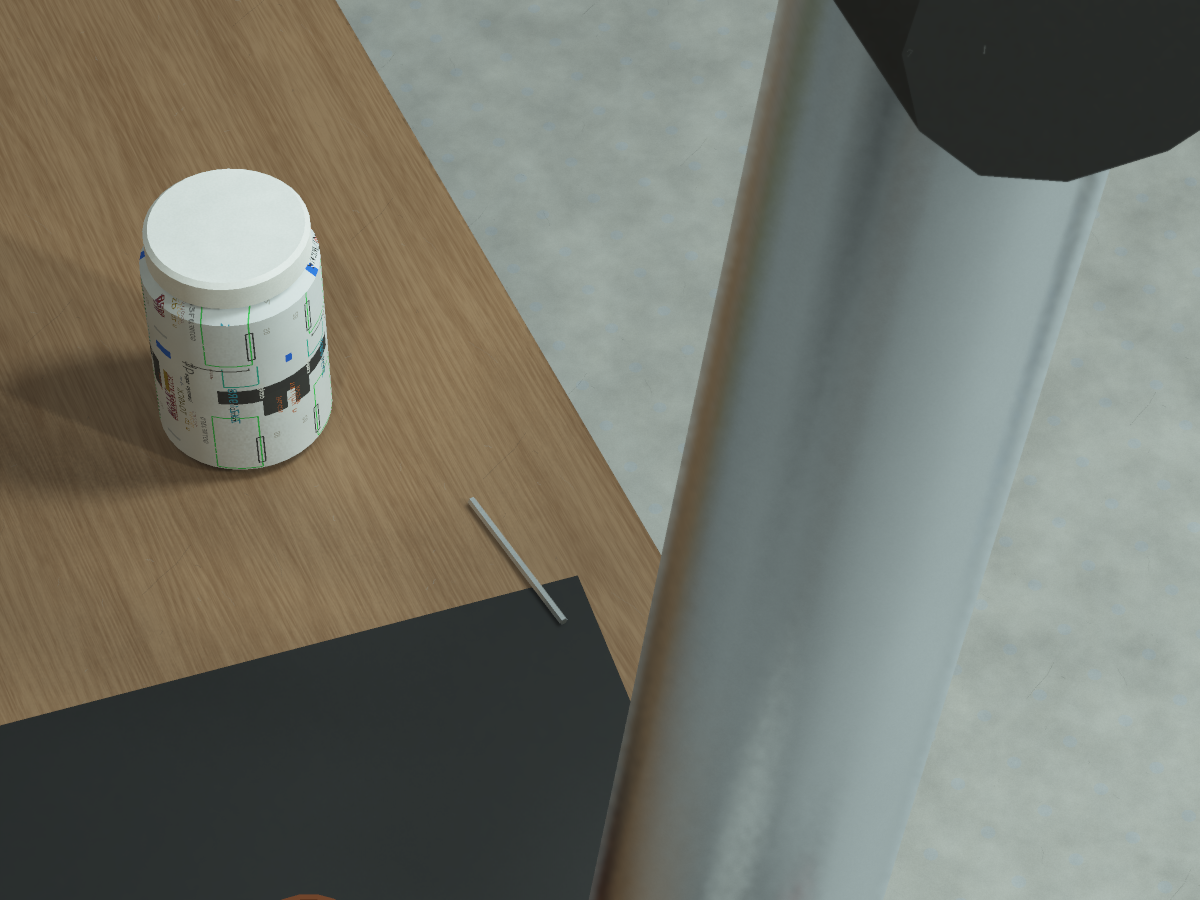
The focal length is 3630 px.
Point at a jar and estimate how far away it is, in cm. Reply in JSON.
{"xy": [236, 319], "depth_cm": 144.4}
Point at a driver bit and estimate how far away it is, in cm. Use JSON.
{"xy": [517, 561], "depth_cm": 148.3}
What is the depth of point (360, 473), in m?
1.52
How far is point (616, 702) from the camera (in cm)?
144.1
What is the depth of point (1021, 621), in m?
2.40
